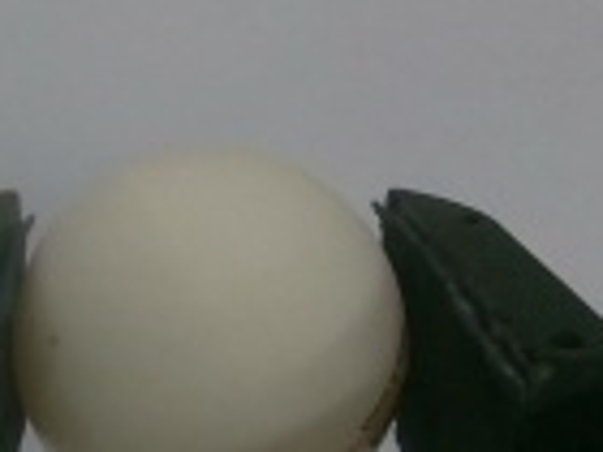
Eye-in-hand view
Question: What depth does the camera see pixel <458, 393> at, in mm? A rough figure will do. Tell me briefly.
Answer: Approximately 75 millimetres.

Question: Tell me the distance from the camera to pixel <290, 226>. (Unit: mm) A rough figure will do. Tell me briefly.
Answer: Estimated at 76 millimetres.

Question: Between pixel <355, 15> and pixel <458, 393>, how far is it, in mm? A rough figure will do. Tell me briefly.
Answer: About 233 millimetres apart.

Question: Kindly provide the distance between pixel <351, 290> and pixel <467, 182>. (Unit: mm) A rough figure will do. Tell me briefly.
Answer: Roughly 199 millimetres.

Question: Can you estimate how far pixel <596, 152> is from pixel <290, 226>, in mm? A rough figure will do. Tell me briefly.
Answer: Close to 235 millimetres.

